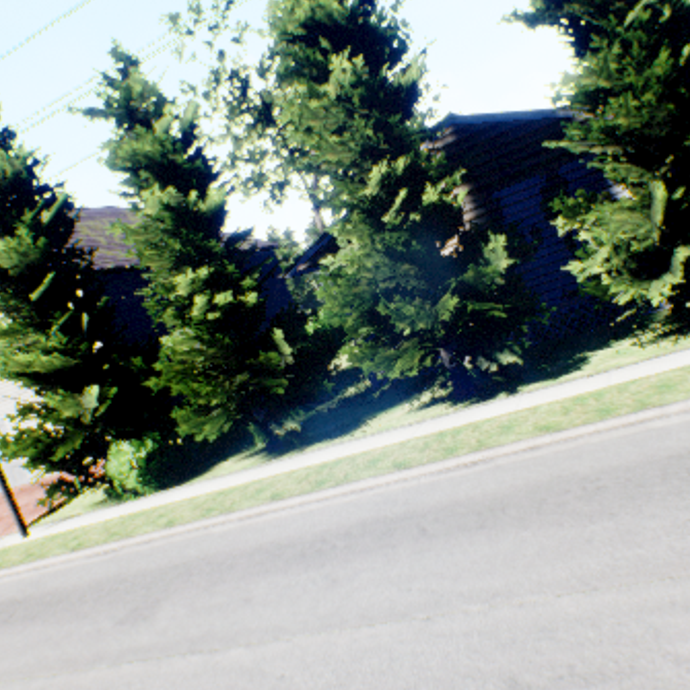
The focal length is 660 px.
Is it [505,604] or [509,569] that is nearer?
[505,604]

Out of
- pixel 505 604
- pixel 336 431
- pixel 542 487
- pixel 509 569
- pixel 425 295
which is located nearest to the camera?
pixel 505 604

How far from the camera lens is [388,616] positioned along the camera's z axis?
22.2 feet

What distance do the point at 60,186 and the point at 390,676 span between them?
18.0m

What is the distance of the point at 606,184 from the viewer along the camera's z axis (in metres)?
16.5

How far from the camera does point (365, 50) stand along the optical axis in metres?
14.3

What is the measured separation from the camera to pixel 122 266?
89.4 ft

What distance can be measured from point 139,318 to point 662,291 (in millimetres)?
21124

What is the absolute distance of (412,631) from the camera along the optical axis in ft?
20.6

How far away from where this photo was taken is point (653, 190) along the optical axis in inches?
466

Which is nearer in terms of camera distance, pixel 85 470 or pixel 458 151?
pixel 458 151

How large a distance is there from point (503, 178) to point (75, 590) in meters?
13.8

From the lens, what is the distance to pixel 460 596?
259 inches

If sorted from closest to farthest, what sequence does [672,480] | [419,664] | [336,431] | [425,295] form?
[419,664], [672,480], [425,295], [336,431]

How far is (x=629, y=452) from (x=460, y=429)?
4.24 meters

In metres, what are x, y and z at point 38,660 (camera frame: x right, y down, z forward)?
(-4.17, 4.33, 9.44)

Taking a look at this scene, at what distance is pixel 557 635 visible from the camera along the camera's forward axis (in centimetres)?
533

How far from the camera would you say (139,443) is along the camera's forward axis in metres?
18.0

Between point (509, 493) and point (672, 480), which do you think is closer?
point (672, 480)

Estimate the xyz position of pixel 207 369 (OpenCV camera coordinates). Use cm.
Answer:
(-356, 64, 1772)

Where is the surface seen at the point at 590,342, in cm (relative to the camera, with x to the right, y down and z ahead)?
(623, -6, 1618)

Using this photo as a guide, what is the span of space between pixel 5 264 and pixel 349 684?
1633 centimetres

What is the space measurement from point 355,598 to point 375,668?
60.3 inches
